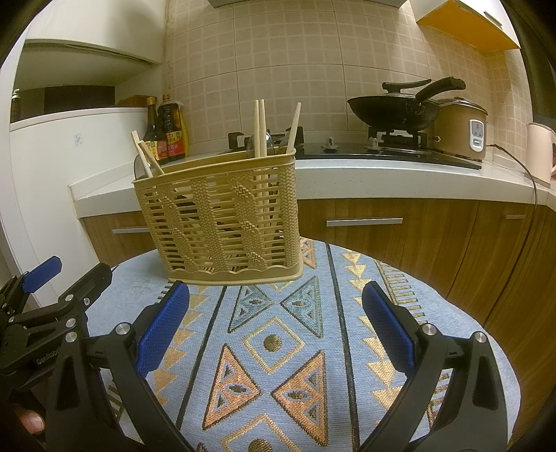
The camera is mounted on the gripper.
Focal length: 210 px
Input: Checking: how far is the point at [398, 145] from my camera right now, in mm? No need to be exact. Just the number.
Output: 498
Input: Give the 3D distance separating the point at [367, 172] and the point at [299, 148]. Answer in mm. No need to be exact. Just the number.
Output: 257
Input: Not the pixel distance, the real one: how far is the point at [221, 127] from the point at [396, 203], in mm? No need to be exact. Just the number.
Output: 768
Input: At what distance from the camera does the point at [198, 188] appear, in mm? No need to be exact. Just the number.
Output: 195
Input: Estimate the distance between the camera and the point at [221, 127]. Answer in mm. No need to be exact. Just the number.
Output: 825
